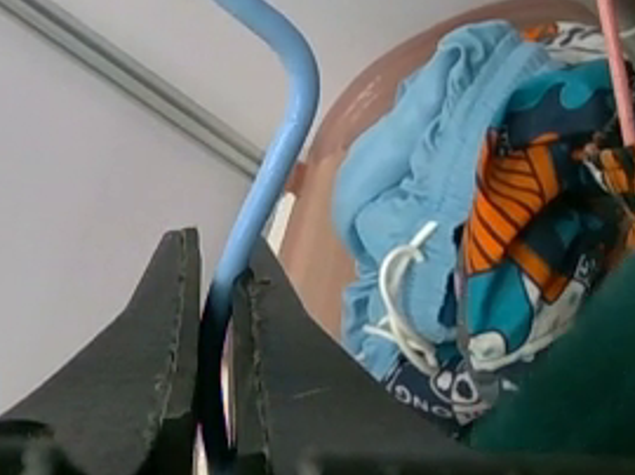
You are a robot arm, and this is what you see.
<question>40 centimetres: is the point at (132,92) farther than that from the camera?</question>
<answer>Yep.</answer>
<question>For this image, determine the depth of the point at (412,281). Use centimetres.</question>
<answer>Approx. 61.7 centimetres.</answer>
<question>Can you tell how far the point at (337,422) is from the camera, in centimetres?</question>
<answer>Approx. 7.9 centimetres.</answer>
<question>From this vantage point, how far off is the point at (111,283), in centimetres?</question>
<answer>Approx. 94.3 centimetres.</answer>
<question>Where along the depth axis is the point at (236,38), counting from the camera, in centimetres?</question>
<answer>Approx. 83.0 centimetres.</answer>
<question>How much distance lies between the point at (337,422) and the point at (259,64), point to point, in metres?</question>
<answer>Approx. 0.800 metres.</answer>
